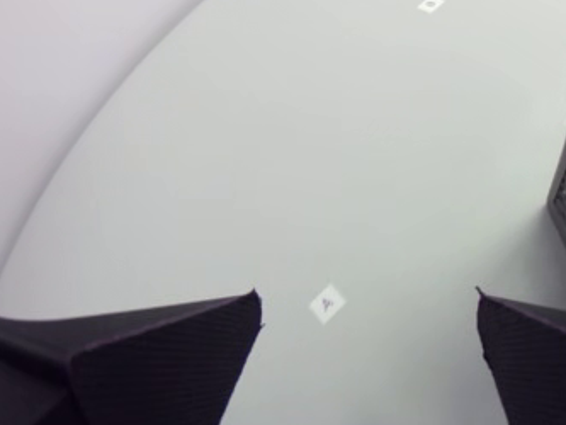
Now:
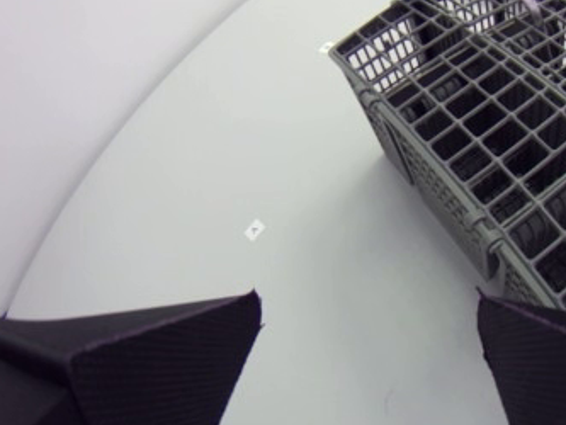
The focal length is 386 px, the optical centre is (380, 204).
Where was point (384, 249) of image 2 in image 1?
hidden
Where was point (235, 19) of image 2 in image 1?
out of view
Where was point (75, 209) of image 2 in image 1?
[55, 201]
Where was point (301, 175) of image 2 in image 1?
[407, 221]
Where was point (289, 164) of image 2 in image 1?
[384, 195]
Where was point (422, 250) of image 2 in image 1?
out of view
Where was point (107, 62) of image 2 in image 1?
[99, 3]
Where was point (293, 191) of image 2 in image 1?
[393, 246]
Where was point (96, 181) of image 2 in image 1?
[80, 164]
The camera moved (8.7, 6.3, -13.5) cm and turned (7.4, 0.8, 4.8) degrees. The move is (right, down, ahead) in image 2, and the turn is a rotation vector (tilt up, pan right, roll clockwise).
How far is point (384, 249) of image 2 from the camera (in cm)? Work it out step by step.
Match in image 1: hidden, so can't triangulate
Depth ~ 29.4 cm
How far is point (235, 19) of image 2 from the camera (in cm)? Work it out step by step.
Match in image 1: out of view, so can't triangulate
Depth ~ 54.2 cm
